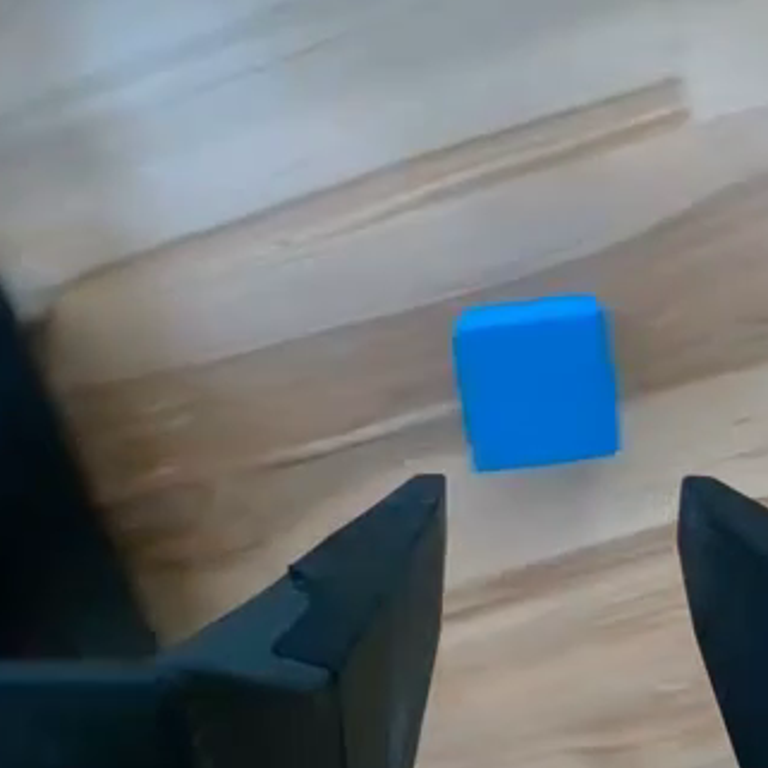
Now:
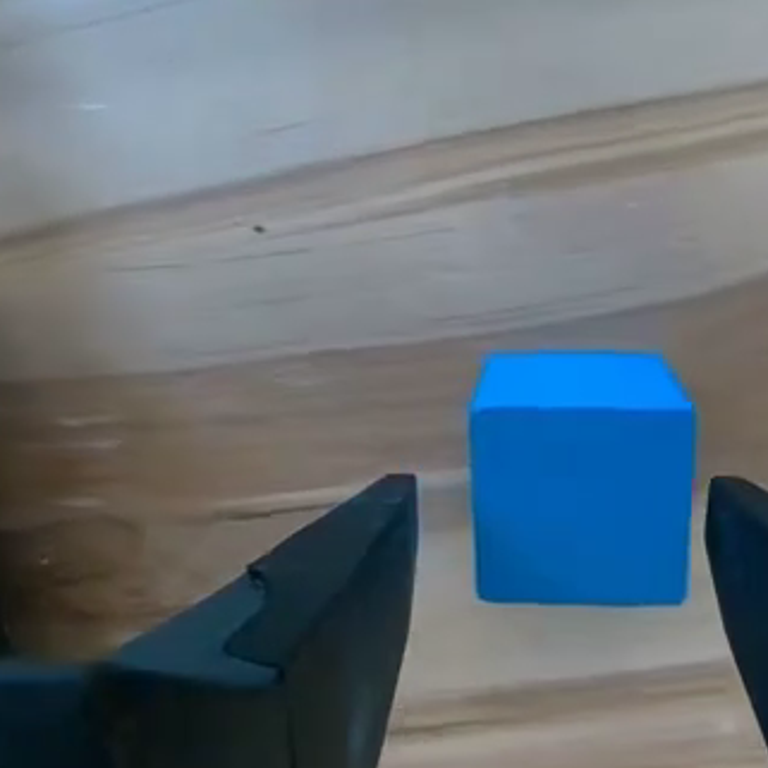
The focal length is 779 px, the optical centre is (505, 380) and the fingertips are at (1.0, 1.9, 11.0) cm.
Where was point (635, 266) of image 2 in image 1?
[556, 234]
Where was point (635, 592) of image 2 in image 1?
[584, 448]
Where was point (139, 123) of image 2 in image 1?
[187, 176]
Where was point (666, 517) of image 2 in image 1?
[597, 392]
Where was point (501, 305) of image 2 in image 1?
[465, 275]
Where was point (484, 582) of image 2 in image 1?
[479, 461]
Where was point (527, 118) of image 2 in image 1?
[465, 138]
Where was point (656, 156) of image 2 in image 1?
[560, 154]
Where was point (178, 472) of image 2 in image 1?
[235, 437]
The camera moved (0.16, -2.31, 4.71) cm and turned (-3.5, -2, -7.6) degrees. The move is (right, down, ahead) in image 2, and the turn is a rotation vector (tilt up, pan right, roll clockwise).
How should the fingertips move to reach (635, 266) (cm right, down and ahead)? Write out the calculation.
In image 1: (556, 234)
Lens distortion: small
Corrected for the turn = (556, 234) rotated by (3.5, 2, 7.6) degrees = (607, 194)
Disparity in y = 194 - 266 = -72 px
Pixels from centre = 194 - 380 = -186 px
Depth = (focal length * move down - pixels from centre * move ahead) / disparity = (779 * (-2.31) - (-186) * 4.71) / (-72) = (-1799.49 - (-876.06)) / (-72) = -923.43 / (-72) = 12.8 cm
Right of the camera = (x - centre x) * depth / focal length = (635 - 505) * 12.8 / 779 = 2.1 cm
Down from the camera = (y - centre y) * depth / focal length = (266 - 380) * 12.8 / 779 = -1.9 cm
From the fingertips = (right, down, depth) - fingertips = (2.1, -1.9, 12.8) - (1.0, 1.9, 11.0) = (1.1, -3.8, 1.8) cm
Between the fingers? no
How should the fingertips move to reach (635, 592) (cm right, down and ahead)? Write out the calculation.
In image 1: (584, 448)
Lens distortion: small
Corrected for the turn = (584, 448) rotated by (3.5, 2, 7.6) degrees = (605, 412)
Disparity in y = 412 - 592 = -180 px
Pixels from centre = 412 - 380 = 32 px
Depth = (focal length * move down - pixels from centre * move ahead) / disparity = (779 * (-2.31) - 32 * 4.71) / (-180) = (-1799.49 - 150.72) / (-180) = -1950.21 / (-180) = 10.8 cm
Right of the camera = (x - centre x) * depth / focal length = (635 - 505) * 10.8 / 779 = 1.8 cm
Down from the camera = (y - centre y) * depth / focal length = (592 - 380) * 10.8 / 779 = 2.9 cm
From the fingertips = (right, down, depth) - fingertips = (1.8, 2.9, 10.8) - (1.0, 1.9, 11.0) = (0.8, 1.0, -0.2) cm
Between the fingers? yes
